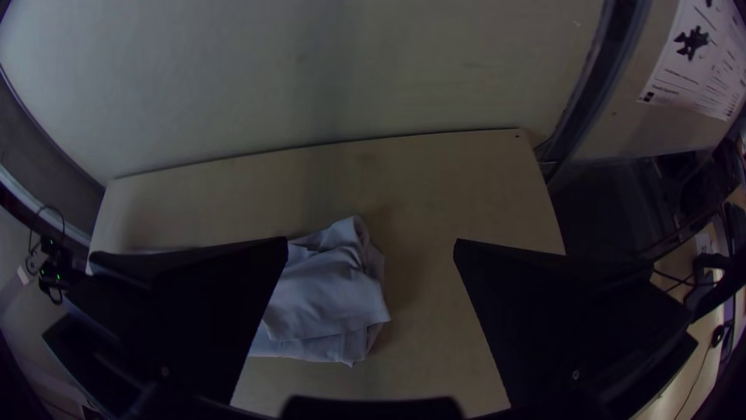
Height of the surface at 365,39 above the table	0.195 m.
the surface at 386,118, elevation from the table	0.035 m.
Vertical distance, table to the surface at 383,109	0.056 m.
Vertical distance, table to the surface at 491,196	0.000 m.
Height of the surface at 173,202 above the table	0.000 m.
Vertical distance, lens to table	0.383 m.
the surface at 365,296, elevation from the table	0.036 m.
